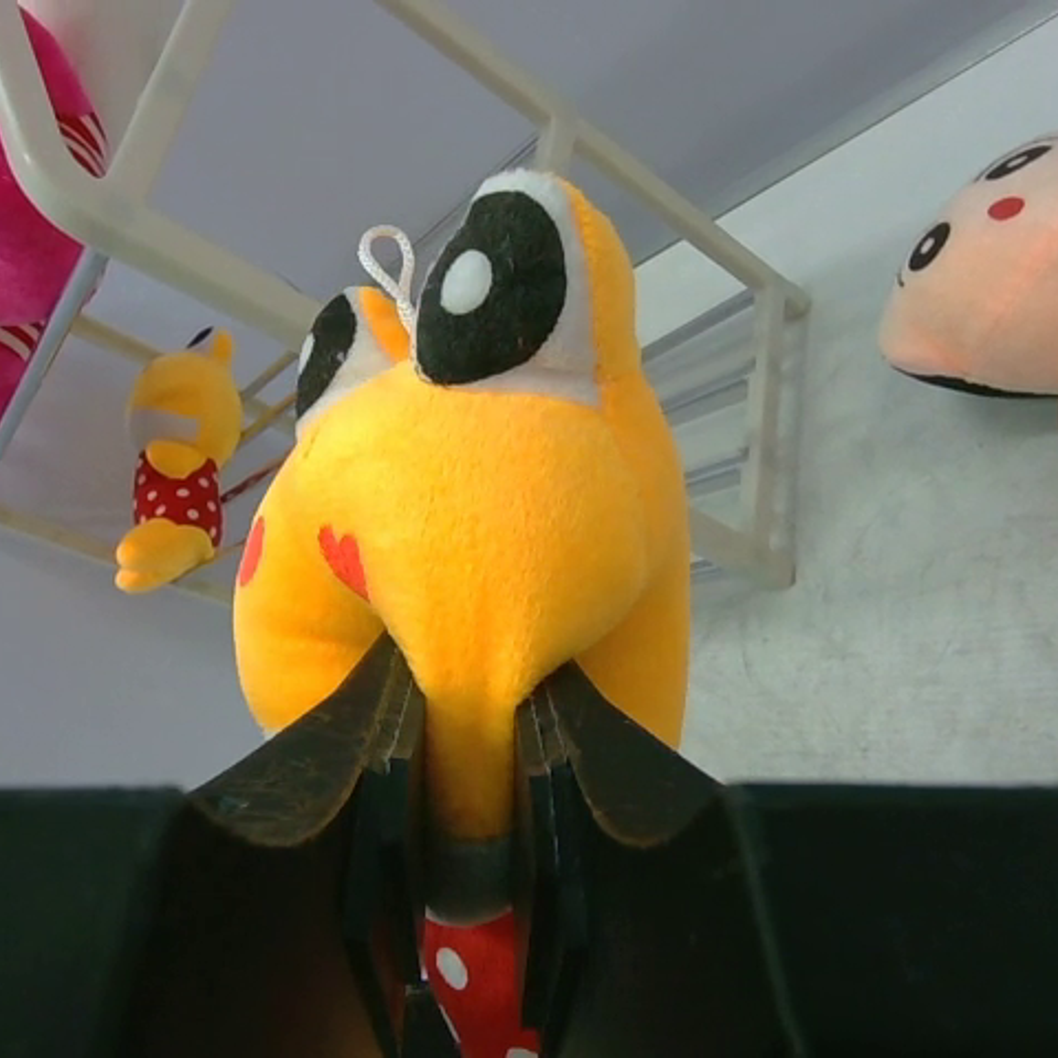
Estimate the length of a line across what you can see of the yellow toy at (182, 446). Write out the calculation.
True size ~ 18.4 cm
Opposite edges: (170, 580), (193, 343)
Size in the image = sqrt((193 - 170)**2 + (580 - 343)**2) = 238 px
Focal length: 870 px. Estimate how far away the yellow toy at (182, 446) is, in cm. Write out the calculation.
Depth = focal length * true size / size in the image = 870 * 18.4 / 238 = 67.3 cm
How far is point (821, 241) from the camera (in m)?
0.522
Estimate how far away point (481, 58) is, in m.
0.392
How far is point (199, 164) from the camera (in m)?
0.707
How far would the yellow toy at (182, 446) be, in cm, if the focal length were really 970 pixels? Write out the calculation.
Depth = focal length * true size / size in the image = 970 * 18.4 / 238 = 75.0 cm
